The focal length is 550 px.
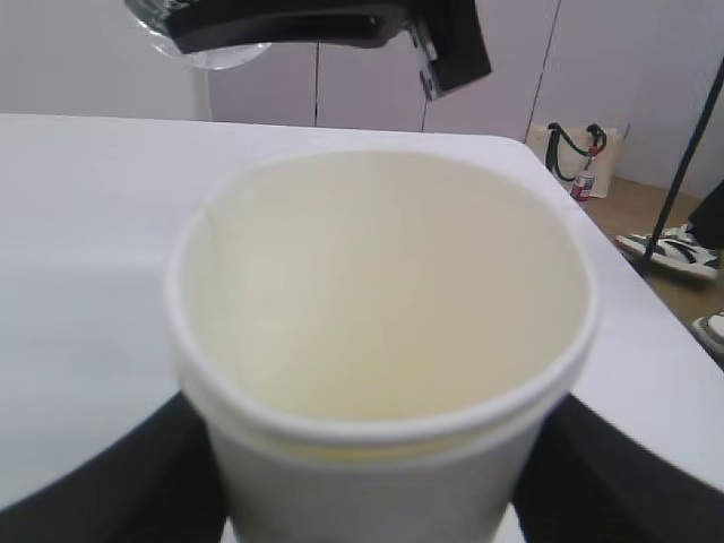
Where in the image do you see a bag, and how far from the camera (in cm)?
[576, 153], 219.6 cm

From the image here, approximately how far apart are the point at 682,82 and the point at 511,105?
0.618 m

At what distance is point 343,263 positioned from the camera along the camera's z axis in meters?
0.130

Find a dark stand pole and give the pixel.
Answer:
[683,166]

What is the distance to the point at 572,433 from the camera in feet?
0.282

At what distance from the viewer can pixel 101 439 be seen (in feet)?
0.665

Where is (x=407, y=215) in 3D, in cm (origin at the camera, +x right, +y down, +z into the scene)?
(1.0, -0.9, 12.6)

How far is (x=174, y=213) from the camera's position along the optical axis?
0.345 m

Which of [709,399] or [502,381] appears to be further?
[709,399]

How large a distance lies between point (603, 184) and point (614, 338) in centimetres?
215.3

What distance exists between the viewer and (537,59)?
203.7 centimetres

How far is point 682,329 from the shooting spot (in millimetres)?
287

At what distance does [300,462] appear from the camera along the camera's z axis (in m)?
0.070

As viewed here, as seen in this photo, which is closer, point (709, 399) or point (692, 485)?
point (692, 485)

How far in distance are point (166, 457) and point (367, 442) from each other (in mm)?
33

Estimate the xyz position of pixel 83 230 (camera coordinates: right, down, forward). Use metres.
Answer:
(-0.159, -0.013, 0.319)

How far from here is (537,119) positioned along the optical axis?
2.169m

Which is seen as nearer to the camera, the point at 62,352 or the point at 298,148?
the point at 62,352

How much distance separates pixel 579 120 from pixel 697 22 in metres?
0.491
